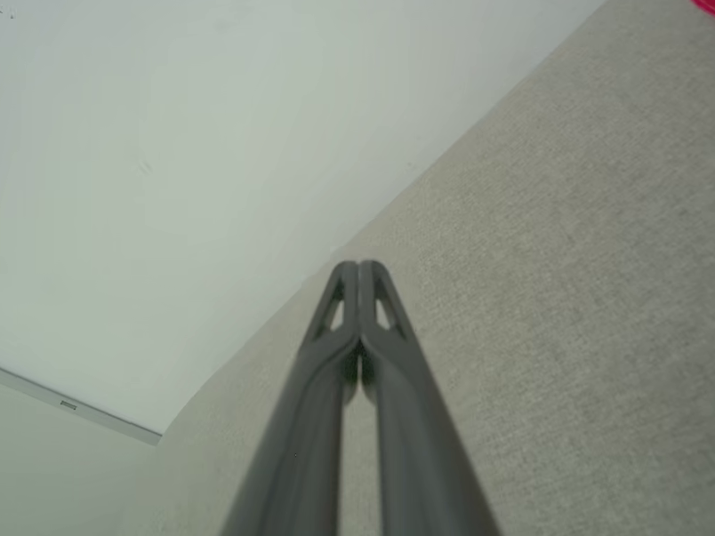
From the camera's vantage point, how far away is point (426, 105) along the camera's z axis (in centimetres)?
59.4

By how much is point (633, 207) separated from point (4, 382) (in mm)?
1305

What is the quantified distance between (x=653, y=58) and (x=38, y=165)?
818mm

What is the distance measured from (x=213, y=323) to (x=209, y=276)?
127 millimetres

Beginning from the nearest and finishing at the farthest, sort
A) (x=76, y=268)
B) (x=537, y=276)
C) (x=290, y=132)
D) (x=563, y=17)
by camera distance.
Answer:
1. (x=537, y=276)
2. (x=563, y=17)
3. (x=290, y=132)
4. (x=76, y=268)

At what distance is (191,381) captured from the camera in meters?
1.02

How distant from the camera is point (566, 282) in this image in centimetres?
21.3

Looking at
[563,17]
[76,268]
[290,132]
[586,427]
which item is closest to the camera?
[586,427]

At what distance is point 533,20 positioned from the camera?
0.52 m

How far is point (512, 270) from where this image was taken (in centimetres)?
24.6

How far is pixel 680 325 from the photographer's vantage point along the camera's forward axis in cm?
16.4

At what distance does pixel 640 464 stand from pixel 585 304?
7.1 centimetres

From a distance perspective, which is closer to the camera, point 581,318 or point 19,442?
point 581,318

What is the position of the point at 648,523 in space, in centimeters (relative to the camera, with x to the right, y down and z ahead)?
(9.6, 8.4, 14.3)

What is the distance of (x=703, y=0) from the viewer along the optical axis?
0.22m

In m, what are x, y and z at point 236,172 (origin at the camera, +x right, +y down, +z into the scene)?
(-0.189, -0.151, 0.671)

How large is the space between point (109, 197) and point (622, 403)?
76.9 centimetres

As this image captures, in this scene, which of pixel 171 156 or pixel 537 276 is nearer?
pixel 537 276

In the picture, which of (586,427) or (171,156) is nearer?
(586,427)

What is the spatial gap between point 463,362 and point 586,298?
7.2 cm

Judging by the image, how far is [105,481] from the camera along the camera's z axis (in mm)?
1070

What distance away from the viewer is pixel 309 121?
617mm

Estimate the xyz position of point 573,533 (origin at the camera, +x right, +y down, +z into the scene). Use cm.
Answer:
(7.8, 9.6, 15.9)
